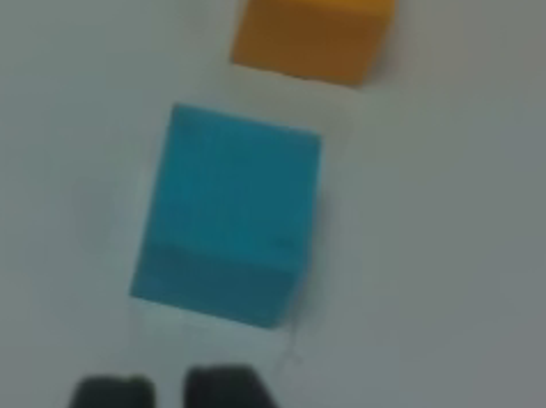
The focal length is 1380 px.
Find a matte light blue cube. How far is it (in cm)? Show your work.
Position in the image: (225, 248)
Opposite edges: (211, 313), (254, 123)
Span in the image = √((254 − 211)² + (313 − 123)²) = 195 px
Real span ≈ 5.2 cm
Distance from the camera = focal length × real span / span in the image = 1380 × 5.2 / 195 = 36.8 cm
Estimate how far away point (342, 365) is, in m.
0.364
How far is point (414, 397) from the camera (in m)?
0.361
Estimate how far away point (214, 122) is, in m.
0.358
